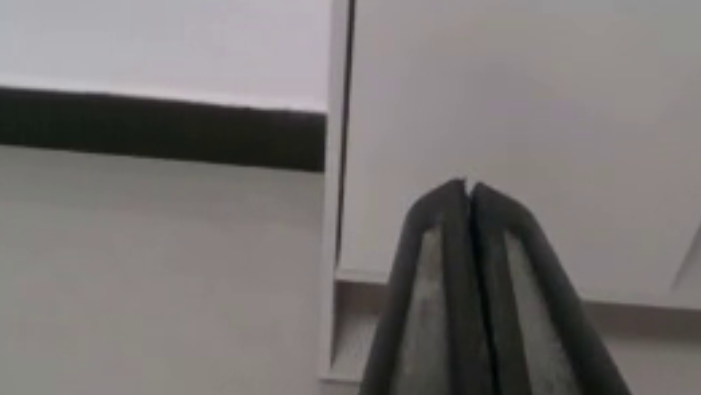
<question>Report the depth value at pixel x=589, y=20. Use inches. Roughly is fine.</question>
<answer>12</answer>
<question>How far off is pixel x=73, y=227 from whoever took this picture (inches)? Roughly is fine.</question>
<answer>23</answer>
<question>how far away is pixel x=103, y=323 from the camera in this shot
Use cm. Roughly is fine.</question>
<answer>53</answer>
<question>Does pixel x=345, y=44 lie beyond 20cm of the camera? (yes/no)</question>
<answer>Yes.</answer>
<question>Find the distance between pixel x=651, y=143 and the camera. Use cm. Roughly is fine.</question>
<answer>35</answer>
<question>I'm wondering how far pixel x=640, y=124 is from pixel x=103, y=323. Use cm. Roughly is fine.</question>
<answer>34</answer>
